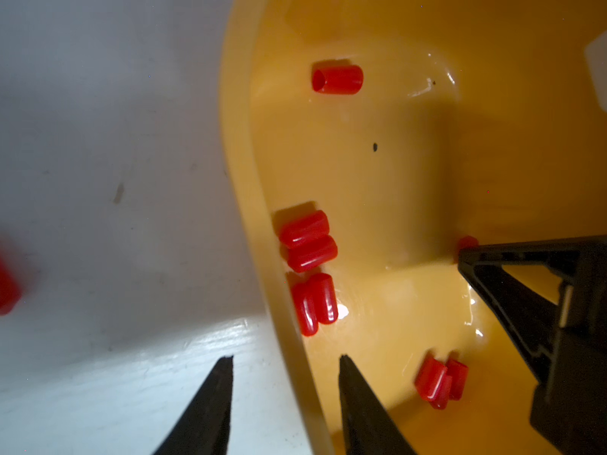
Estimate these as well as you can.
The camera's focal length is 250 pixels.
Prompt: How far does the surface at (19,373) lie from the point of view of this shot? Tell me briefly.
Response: The estimated depth of the surface at (19,373) from the camera is 0.087 m.

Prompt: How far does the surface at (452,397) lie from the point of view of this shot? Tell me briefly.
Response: The estimated depth of the surface at (452,397) from the camera is 0.170 m.

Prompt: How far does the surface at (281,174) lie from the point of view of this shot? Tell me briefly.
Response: The estimated depth of the surface at (281,174) from the camera is 0.115 m.

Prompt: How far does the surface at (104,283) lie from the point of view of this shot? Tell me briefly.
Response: The estimated depth of the surface at (104,283) from the camera is 0.095 m.

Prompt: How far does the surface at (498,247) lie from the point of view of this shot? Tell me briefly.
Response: The estimated depth of the surface at (498,247) from the camera is 0.133 m.

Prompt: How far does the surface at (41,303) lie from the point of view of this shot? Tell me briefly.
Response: The estimated depth of the surface at (41,303) from the camera is 0.087 m.

